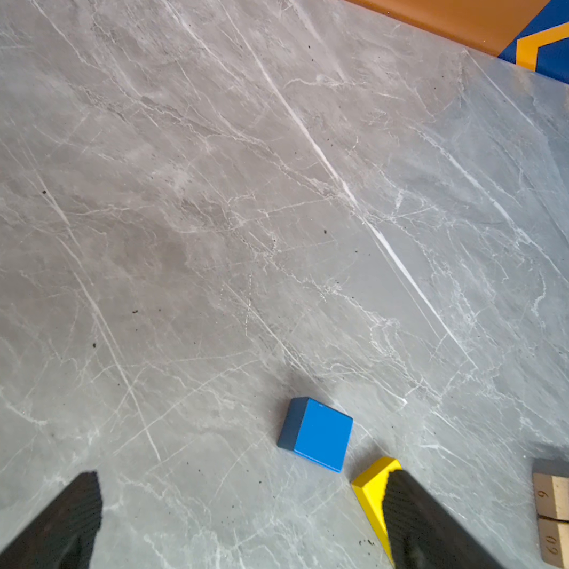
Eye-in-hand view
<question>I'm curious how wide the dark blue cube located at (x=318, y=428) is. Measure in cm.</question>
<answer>3.7</answer>
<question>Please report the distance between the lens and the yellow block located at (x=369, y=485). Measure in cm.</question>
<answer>21.6</answer>
